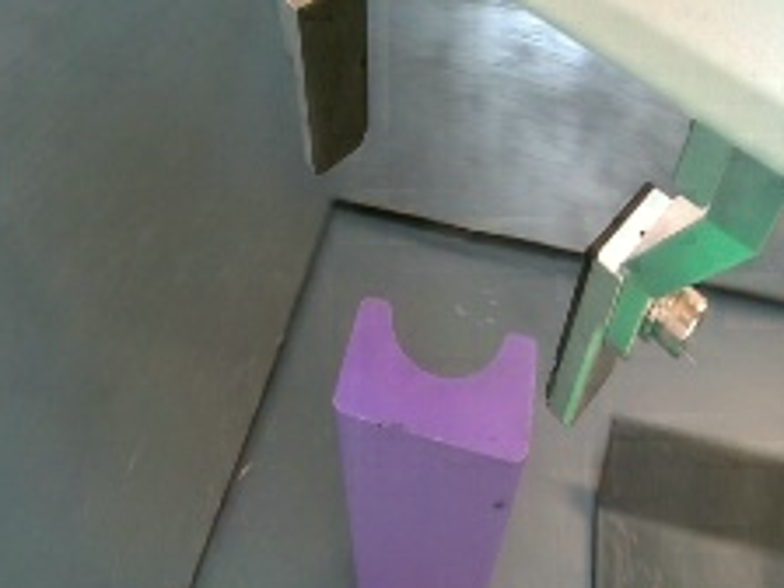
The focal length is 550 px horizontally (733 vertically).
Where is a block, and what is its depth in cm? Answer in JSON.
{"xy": [432, 463], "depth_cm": 17.0}
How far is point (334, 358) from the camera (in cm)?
35.9
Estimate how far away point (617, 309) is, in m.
0.107
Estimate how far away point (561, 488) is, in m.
0.320
